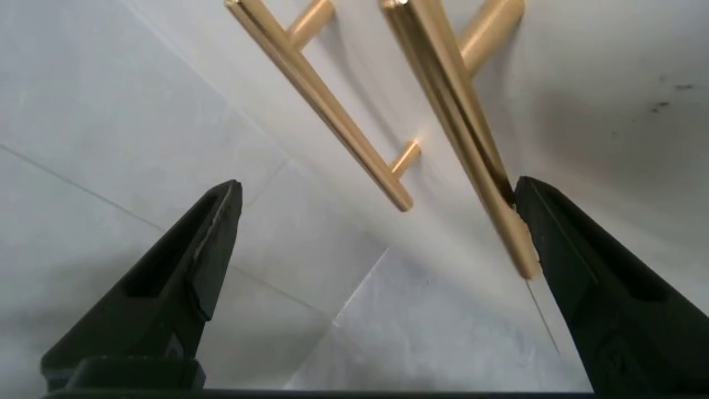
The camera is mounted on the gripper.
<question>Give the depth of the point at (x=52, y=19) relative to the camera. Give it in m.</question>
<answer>0.370 metres</answer>
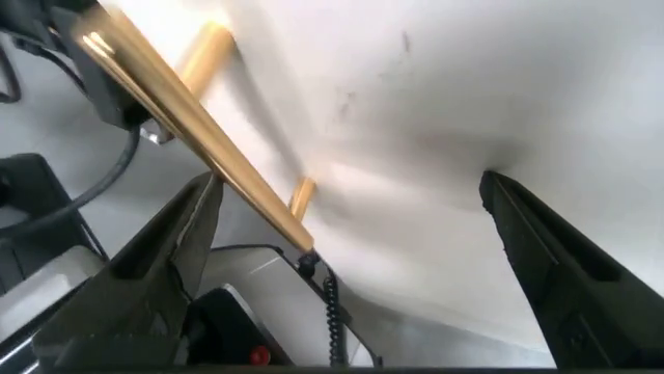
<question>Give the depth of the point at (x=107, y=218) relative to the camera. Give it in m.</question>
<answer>0.739 metres</answer>
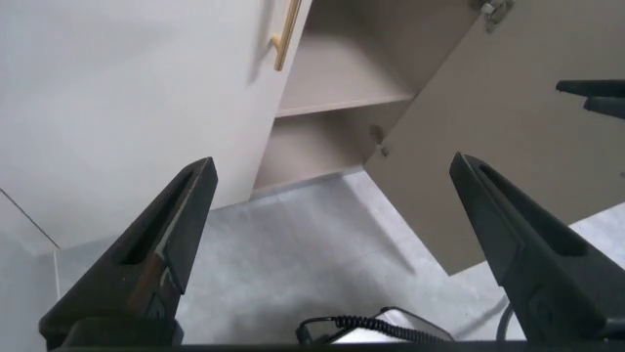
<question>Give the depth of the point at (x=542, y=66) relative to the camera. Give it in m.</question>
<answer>0.531 metres</answer>
